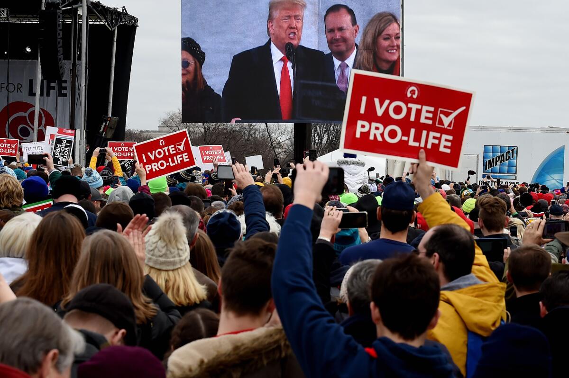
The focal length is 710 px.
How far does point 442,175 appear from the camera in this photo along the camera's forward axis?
102 feet

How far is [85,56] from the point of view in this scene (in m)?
21.1

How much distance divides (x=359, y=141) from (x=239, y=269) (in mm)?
2064

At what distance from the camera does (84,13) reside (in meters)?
20.8

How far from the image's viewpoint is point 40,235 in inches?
147

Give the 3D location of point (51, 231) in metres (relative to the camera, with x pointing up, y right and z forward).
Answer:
(-0.22, -1.22, 3.73)

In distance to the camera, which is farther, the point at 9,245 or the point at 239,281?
the point at 9,245

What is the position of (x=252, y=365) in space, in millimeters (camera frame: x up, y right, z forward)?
(-598, -110, 2414)

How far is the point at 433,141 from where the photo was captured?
4457 millimetres

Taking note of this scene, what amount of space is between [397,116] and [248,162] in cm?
2501

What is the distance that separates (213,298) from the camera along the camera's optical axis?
4.12m

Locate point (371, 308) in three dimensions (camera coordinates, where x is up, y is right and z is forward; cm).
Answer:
(-39, 28, 231)

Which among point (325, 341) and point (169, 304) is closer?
point (325, 341)

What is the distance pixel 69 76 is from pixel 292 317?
29.6 metres

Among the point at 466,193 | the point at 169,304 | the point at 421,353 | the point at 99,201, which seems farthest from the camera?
the point at 466,193

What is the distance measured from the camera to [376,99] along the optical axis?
4.53m

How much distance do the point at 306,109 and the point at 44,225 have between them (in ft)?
62.9

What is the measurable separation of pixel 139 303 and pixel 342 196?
4.97 metres

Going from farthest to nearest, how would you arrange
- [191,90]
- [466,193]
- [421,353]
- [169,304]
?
[191,90] → [466,193] → [169,304] → [421,353]

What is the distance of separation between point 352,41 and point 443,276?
66.4 ft

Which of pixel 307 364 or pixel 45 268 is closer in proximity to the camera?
pixel 307 364

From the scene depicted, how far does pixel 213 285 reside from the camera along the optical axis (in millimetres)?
4129

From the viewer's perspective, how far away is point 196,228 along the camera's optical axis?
4.53 metres
